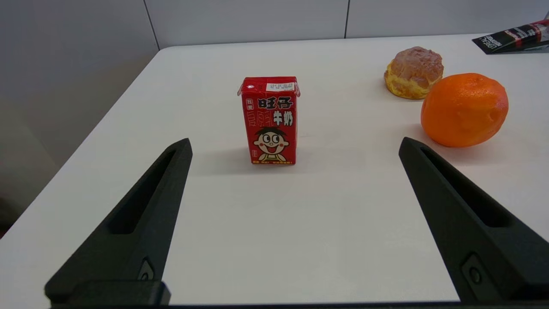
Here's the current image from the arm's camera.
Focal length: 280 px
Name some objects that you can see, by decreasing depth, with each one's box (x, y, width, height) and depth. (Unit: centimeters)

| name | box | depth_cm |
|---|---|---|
| black snack package | [472, 20, 77, 34] | 47.9 |
| yellow brown pastry | [384, 46, 60, 53] | 36.7 |
| orange fruit | [421, 73, 87, 74] | 26.2 |
| red milk carton | [238, 76, 62, 88] | 25.0 |

